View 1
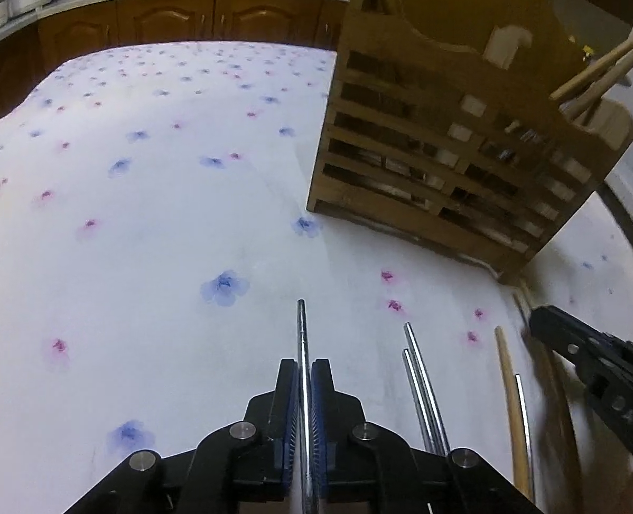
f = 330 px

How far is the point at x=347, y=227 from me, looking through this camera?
Somewhere near 184 mm.
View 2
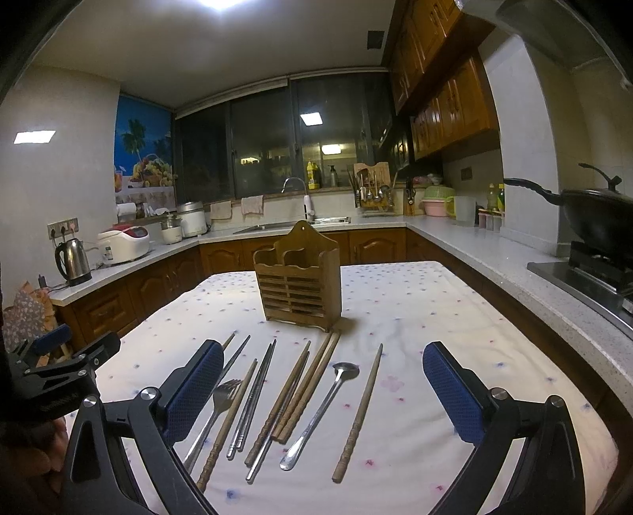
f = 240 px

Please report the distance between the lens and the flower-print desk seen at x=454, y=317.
The flower-print desk seen at x=454, y=317 sits about 391 mm away.
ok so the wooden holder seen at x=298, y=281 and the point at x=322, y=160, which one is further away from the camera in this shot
That's the point at x=322, y=160.
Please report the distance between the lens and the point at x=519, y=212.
662 mm or so.
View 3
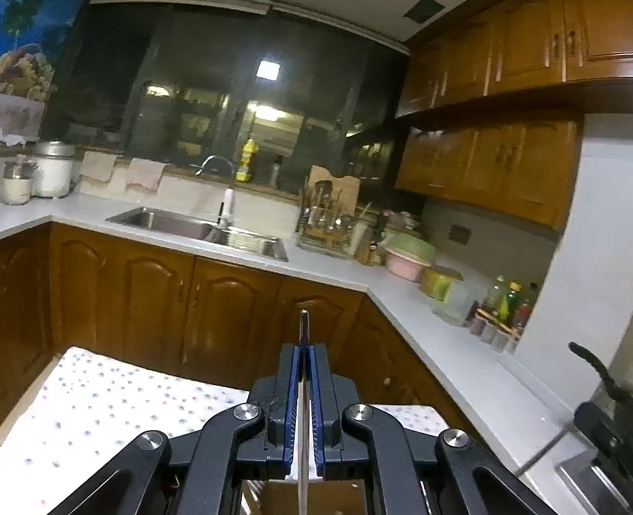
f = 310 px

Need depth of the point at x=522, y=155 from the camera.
About 884 mm.
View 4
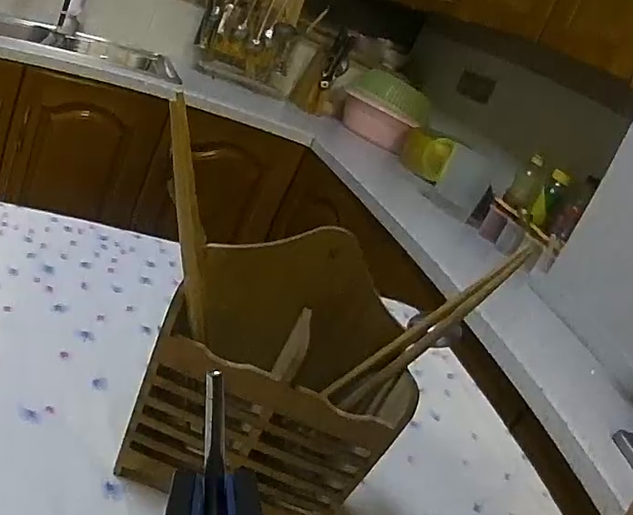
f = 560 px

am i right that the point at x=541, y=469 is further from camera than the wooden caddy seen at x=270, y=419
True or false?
True.
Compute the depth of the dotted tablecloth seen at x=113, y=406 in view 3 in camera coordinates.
Looks like 364 mm.
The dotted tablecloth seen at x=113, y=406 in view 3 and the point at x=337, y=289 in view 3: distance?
998 mm
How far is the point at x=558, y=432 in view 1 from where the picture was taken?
Looks like 128 mm.
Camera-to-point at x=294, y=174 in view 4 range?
Close to 1429 mm.
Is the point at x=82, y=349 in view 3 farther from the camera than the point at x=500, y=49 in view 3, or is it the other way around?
The point at x=500, y=49 in view 3.
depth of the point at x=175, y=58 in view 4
That's 1651 mm.
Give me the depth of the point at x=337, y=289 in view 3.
The camera is 1274 mm from the point at x=337, y=289 in view 3.
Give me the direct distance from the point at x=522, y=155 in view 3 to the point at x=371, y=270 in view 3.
Straight line: 956 mm.
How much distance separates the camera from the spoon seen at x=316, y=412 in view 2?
It's roughly 239 mm from the lens.
